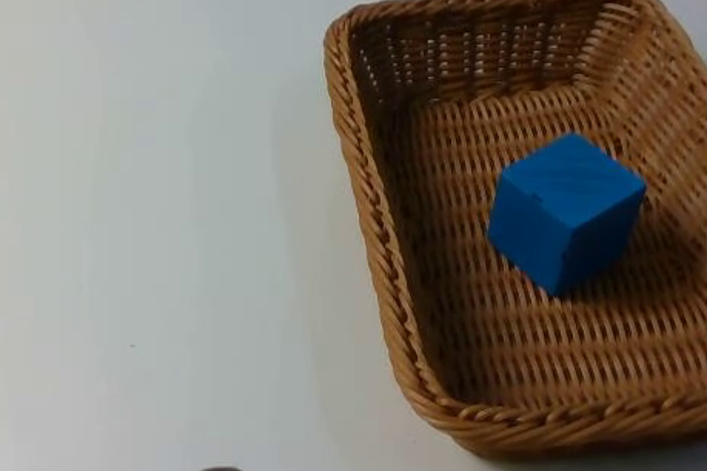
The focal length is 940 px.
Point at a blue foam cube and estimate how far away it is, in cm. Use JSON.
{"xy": [564, 211], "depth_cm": 45.1}
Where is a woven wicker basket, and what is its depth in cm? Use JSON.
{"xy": [448, 85], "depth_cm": 59.0}
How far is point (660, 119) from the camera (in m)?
0.530
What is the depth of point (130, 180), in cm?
58.2
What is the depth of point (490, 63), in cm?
58.5
